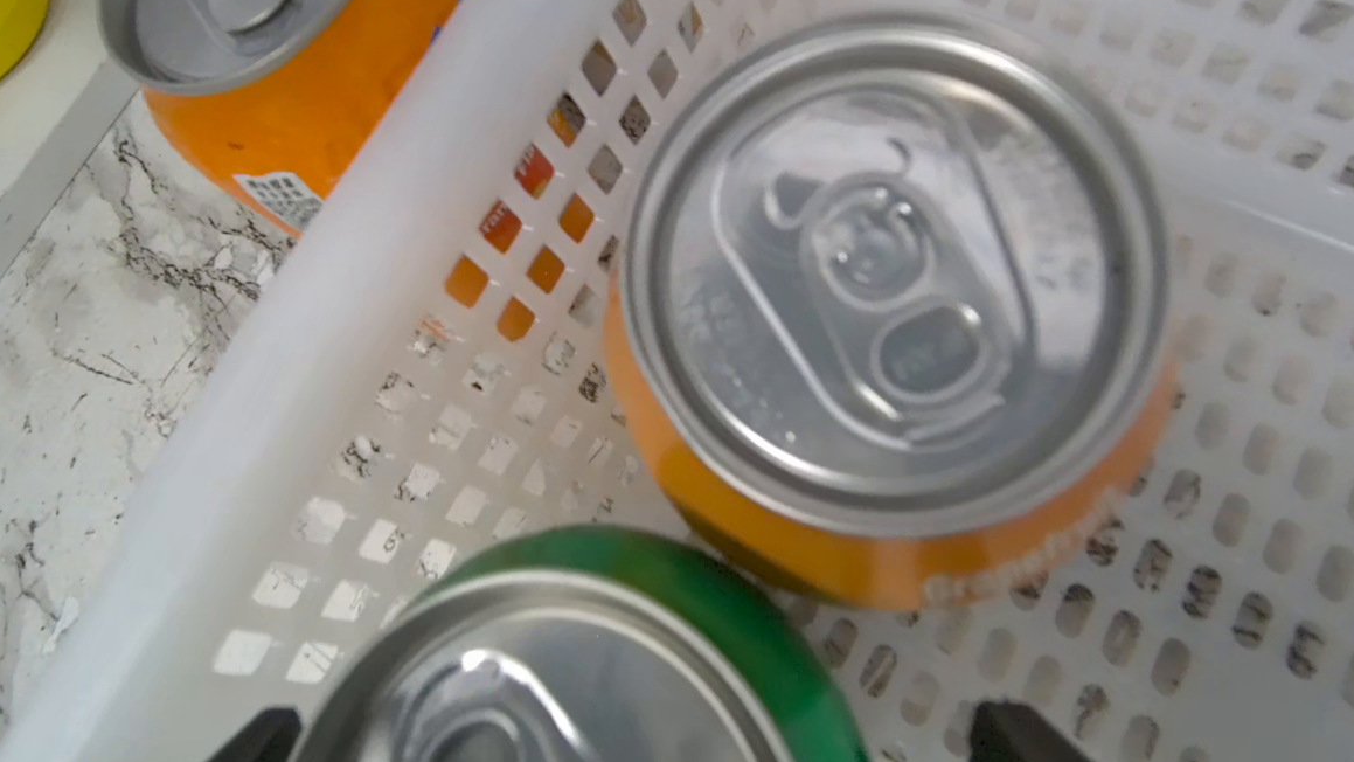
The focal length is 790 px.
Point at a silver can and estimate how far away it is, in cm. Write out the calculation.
Location: (891, 324)
Opposite edges: (619, 312), (1167, 312)
Span in pixels = 1167 - 619 = 548 px
True span: about 5.2 cm
Distance = focal length * true span / span in pixels = 790 * 5.2 / 548 = 7.5 cm
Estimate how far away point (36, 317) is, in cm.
26.8
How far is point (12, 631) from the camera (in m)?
0.234
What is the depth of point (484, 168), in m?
0.102
